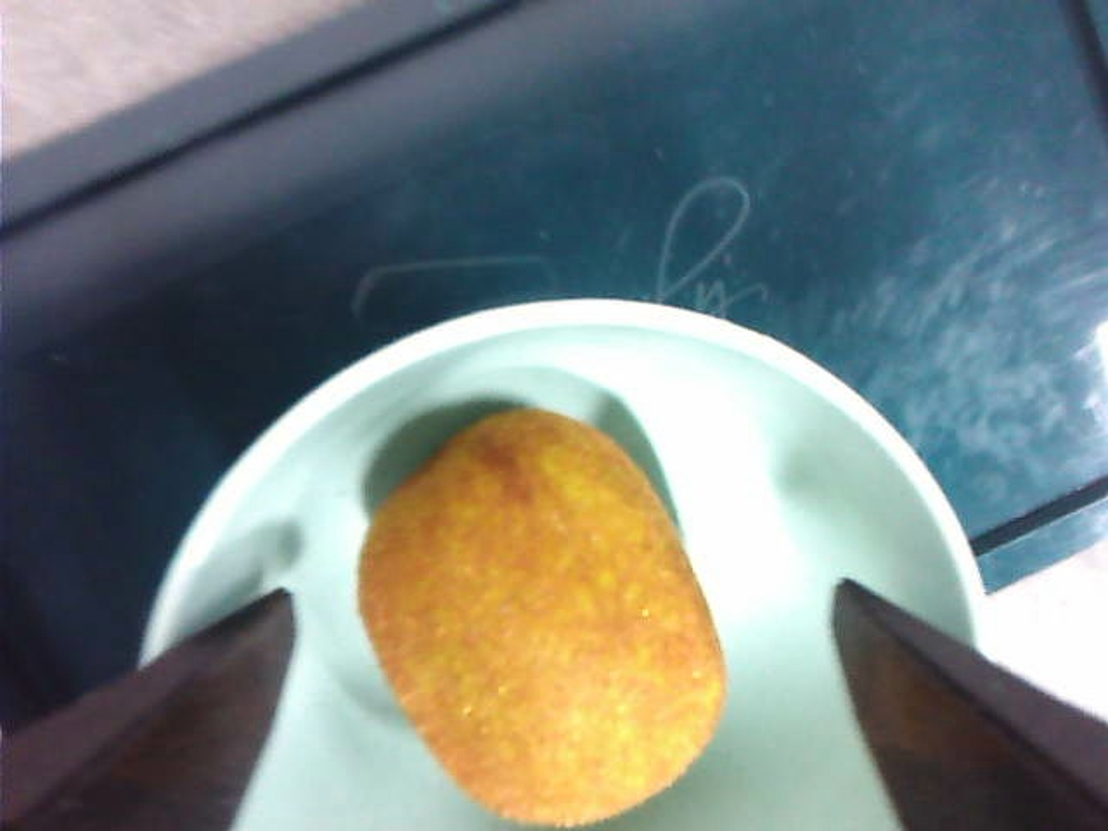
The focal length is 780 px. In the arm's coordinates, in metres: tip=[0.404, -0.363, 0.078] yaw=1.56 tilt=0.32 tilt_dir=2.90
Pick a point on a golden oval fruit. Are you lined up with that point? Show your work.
Golden oval fruit: at (539, 613)
Spot straight below the gripper: (573, 605)
Gap right in the picture: about -0.005 m
Gap up in the picture: about 0.000 m
Picture right, in the arm's axes = (cos(yaw), sin(yaw)) = (cos(1.56), sin(1.56)) = (0.011, 1.000)
Picture up, in the arm's axes = (-sin(yaw), cos(yaw)) = (-1.000, 0.011)
Move = gap right * picture right + gap up * picture up = -0.005 * (0.011, 1.000) + 0.000 * (-1.000, 0.011) = (0.000, -0.005) m
Goal = tip + move = (0.404, -0.363) + (0.000, -0.005) = (0.404, -0.368) m
Length of the move = sqrt(0.000^2 + (-0.005)^2) = 0.005 m
Lined up (within 0.02 m)? 0.005 < 0.02, so yes
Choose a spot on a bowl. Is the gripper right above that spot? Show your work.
Bowl: at (814, 502)
Spot straight below the gripper: (573, 605)
Gap right in the picture: about 0.050 m
Gap up in the picture: about 0.012 m
Picture right, in the arm's axes = (cos(yaw), sin(yaw)) = (cos(1.56), sin(1.56)) = (0.011, 1.000)
Picture up, in the arm's axes = (-sin(yaw), cos(yaw)) = (-1.000, 0.011)
Move = gap right * picture right + gap up * picture up = 0.050 * (0.011, 1.000) + 0.012 * (-1.000, 0.011) = (-0.011, 0.050) m
Goal = tip + move = (0.404, -0.363) + (-0.011, 0.050) = (0.393, -0.313) m
Length of the move = sqrt((-0.011)^2 + 0.050^2) = 0.051 m
Lined up (within 0.02 m)? 0.051 >= 0.02, so no
